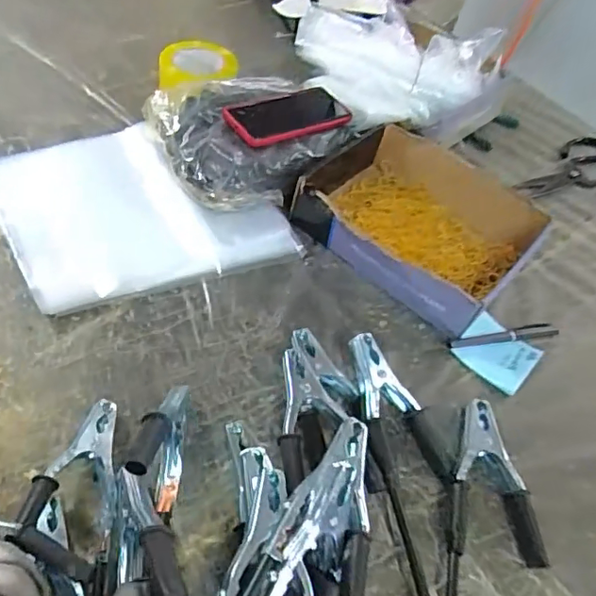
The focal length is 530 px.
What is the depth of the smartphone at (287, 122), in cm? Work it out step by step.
Edges: (232, 130), (342, 105)
Real span across the view: about 14.7 cm
Span in pixels = sqrt((342 - 232)^2 + (130 - 105)^2) = 113 px
Depth = focal length * real span / span in pixels = 530 * 14.7 / 113 = 68.9 cm
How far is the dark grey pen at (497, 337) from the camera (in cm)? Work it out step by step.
Edges: (448, 344), (556, 328)
Real span across the view: about 12.1 cm
Span in pixels = sqrt((556 - 448)^2 + (344 - 328)^2) = 109 px
Depth = focal length * real span / span in pixels = 530 * 12.1 / 109 = 58.8 cm
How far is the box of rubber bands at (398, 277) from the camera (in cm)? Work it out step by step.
Edges: (331, 158), (506, 284)
Real span across the view: about 26.8 cm
Span in pixels = sqrt((506 - 331)^2 + (284 - 158)^2) = 216 px
Depth = focal length * real span / span in pixels = 530 * 26.8 / 216 = 65.8 cm
